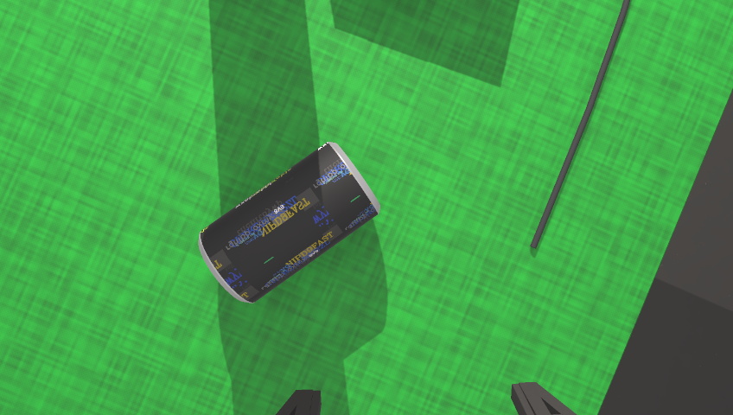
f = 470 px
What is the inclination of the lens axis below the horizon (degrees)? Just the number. 88
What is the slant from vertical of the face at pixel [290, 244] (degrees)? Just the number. 66
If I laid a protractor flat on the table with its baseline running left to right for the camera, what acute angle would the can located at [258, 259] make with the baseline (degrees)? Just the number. 35
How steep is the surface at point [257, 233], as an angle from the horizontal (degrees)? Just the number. 9
